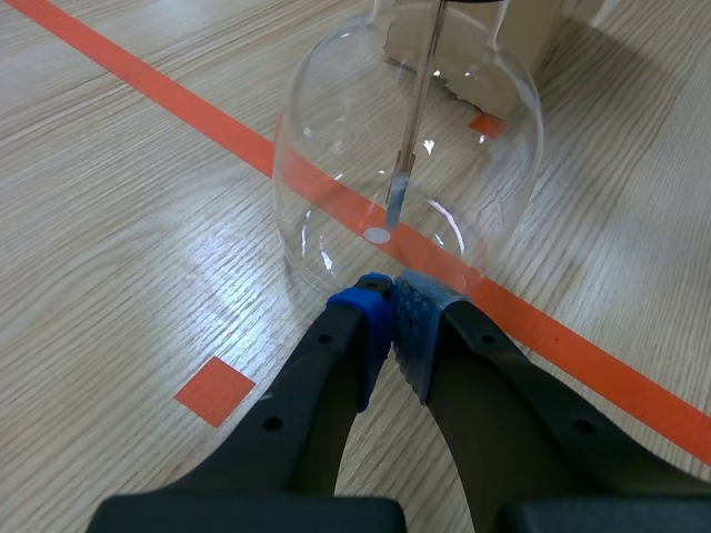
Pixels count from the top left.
### Pixel [561, 92] — depth? Reply in plain English.
Looks like 289 millimetres.

### Relative to pixel [492, 481], how far back does pixel [260, 290] sit? Reply in plain English.
Around 97 millimetres, I think.

### I'm wondering how far pixel [492, 481] is from pixel [212, 132]. Reply in plain English.
My estimate is 211 millimetres.

### Find the real distance, not the image one, between pixel [326, 411] and pixel [531, 167]. Reply in plain English.
Estimated: 213 millimetres.

### Estimate the real-world distance between pixel [561, 92] and pixel [438, 109]. Reply in plain English.
They're about 94 millimetres apart.

### What's the distance to pixel [212, 132] from the camera position? Reply in plain English.
Pixel [212, 132] sits about 227 millimetres away.

